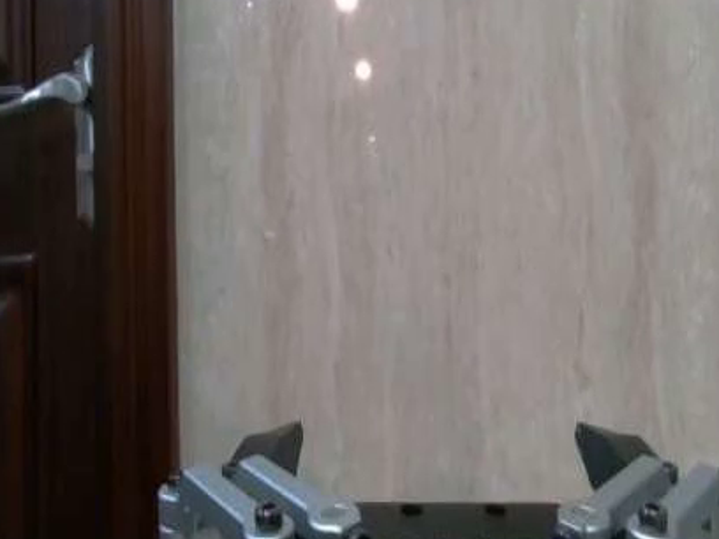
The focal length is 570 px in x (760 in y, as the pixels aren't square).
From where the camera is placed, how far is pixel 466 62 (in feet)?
1.664

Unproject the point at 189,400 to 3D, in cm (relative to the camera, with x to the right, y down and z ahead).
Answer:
(-14.9, 8.7, 52.1)

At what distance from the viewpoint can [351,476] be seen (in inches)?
20.08

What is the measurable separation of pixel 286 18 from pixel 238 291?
0.190m

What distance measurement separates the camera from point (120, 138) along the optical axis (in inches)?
20.07

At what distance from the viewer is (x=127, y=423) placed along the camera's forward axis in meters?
0.504

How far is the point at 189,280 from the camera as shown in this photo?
0.523 meters

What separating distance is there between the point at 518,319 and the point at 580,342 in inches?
2.27

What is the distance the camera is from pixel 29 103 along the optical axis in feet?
2.030

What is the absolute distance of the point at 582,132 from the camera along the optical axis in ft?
1.633

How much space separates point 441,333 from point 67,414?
1.336 ft

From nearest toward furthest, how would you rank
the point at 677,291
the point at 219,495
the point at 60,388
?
the point at 219,495, the point at 677,291, the point at 60,388

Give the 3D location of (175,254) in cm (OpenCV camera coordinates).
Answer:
(-15.9, -1.0, 51.3)

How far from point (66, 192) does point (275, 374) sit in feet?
0.967

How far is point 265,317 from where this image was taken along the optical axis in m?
0.518

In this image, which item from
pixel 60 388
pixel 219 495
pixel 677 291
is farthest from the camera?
pixel 60 388

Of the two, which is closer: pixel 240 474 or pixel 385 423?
pixel 240 474

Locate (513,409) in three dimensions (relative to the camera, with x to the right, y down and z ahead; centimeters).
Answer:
(13.9, 9.4, 49.9)

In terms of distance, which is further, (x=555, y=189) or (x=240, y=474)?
(x=555, y=189)

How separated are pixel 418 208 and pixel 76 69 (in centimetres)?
38.9

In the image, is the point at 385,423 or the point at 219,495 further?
the point at 385,423

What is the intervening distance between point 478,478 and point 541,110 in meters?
0.255

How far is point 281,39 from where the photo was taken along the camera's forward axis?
0.520 metres
